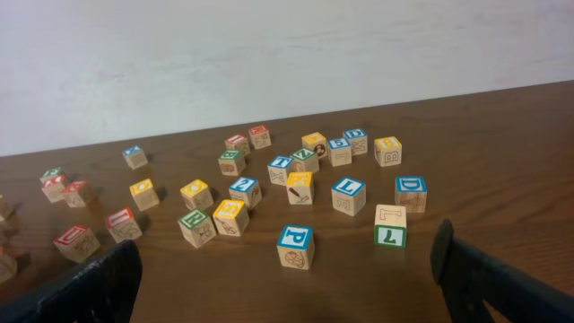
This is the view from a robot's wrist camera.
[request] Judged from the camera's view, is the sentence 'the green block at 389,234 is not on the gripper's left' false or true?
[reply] true
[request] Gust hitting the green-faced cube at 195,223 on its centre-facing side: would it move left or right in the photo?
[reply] left
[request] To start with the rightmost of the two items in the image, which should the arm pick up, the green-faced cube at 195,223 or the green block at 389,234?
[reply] the green block
